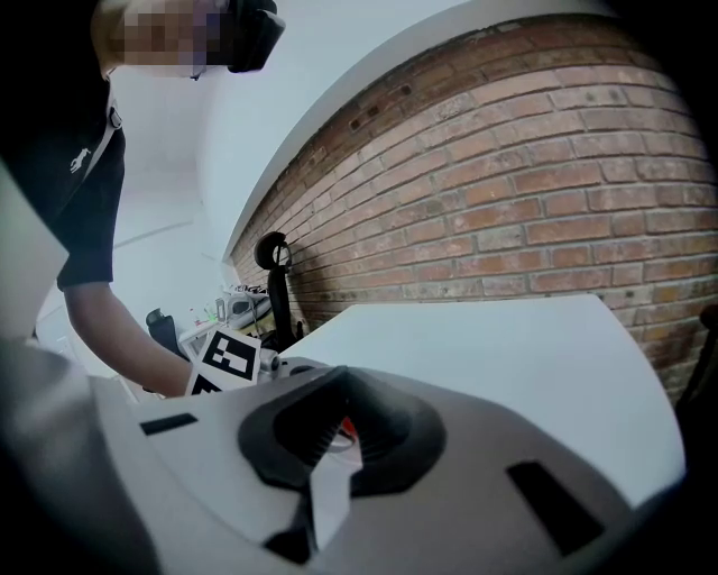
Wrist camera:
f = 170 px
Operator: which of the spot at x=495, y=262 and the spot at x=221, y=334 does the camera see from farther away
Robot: The spot at x=495, y=262.
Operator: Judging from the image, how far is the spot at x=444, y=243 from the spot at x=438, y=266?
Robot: About 6.9 cm.
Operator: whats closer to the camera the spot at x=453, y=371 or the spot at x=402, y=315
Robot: The spot at x=453, y=371.
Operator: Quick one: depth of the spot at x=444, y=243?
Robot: About 41.4 cm.
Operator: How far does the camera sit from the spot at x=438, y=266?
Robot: About 44.8 cm.
